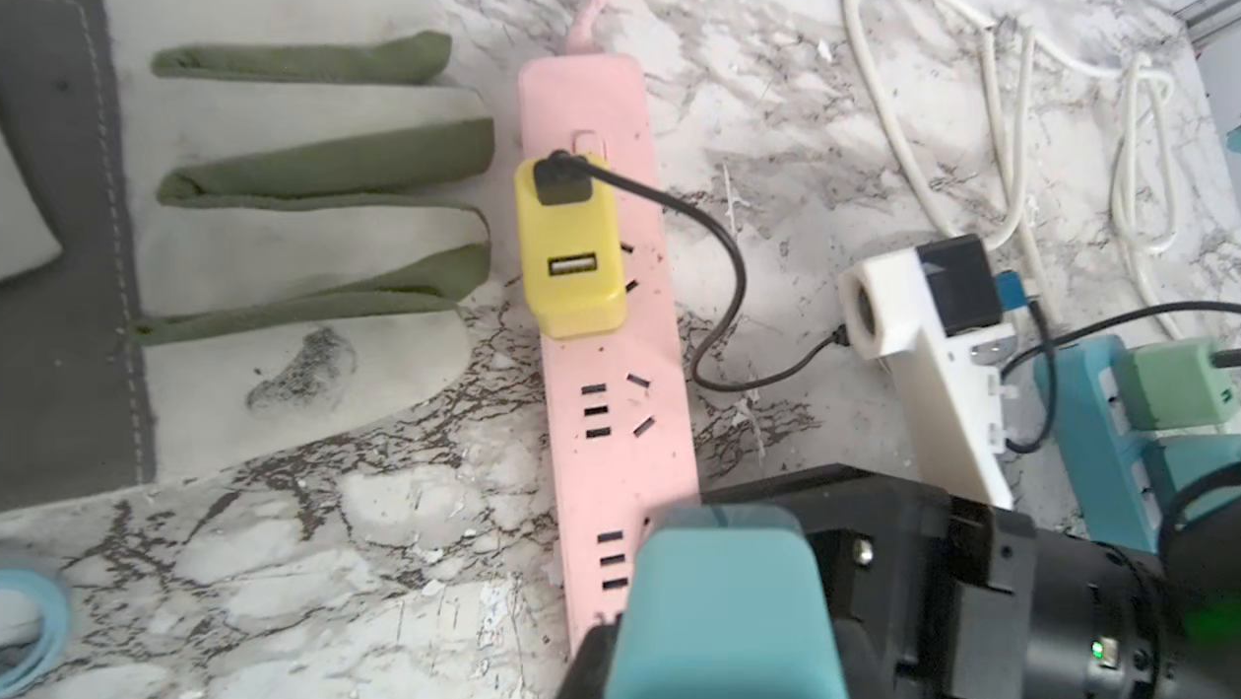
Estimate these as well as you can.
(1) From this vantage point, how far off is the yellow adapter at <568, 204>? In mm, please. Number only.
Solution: 179
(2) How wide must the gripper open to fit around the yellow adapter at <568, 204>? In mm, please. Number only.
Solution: 26
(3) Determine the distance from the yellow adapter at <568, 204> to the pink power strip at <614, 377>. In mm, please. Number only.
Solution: 57
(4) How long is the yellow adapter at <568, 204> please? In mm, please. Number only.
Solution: 44
